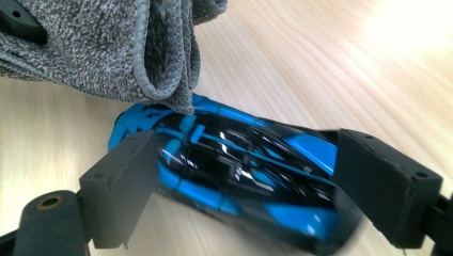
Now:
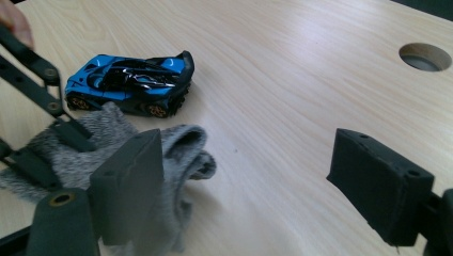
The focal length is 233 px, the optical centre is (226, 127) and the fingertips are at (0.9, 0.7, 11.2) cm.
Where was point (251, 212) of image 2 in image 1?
out of view
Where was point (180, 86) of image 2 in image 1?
[342, 230]
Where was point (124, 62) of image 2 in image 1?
[225, 124]
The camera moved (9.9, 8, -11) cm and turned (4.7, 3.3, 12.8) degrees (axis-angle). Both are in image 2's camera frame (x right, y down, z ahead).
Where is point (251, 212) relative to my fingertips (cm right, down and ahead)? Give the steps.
Same point in image 1: out of view, so can't triangulate
Estimated depth ≈ 17.7 cm
Right of the camera = (x - centre x) × depth / focal length = (251 - 226) × 17.7 / 233 = 1.9 cm
Down from the camera = (y - centre y) × depth / focal length = (212 - 127) × 17.7 / 233 = 6.5 cm
Offset = (right, down, depth) - fingertips = (1.9, 6.5, 17.7) - (0.9, 0.7, 11.2) = (1.0, 5.8, 6.5) cm
Between the fingers? no
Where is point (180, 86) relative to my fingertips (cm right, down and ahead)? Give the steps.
Same point in image 1: (342, 230)
Lens distortion: small
Without the rotation = (342, 230) rotated by (-4.7, -3.3, -12.8) degrees = (351, 223)
Shift in x = 351 - 180 = 171 px
Pixels from centre = 351 - 226 = 125 px
Depth = (focal length × move right - pixels from centre × move ahead) / shift = (233 × 9.9 - 125 × (-11)) / 171 = (2306.7 - (-1375)) / 171 = 3681.7 / 171 = 21.5 cm
Right of the camera = (x - centre x) × depth / focal length = (180 - 226) × 21.5 / 233 = -4.2 cm
Down from the camera = (y - centre y) × depth / focal length = (86 - 127) × 21.5 / 233 = -3.8 cm
Offset = (right, down, depth) - fingertips = (-4.2, -3.8, 21.5) - (0.9, 0.7, 11.2) = (-5.1, -4.5, 10.3) cm
Between the fingers? no
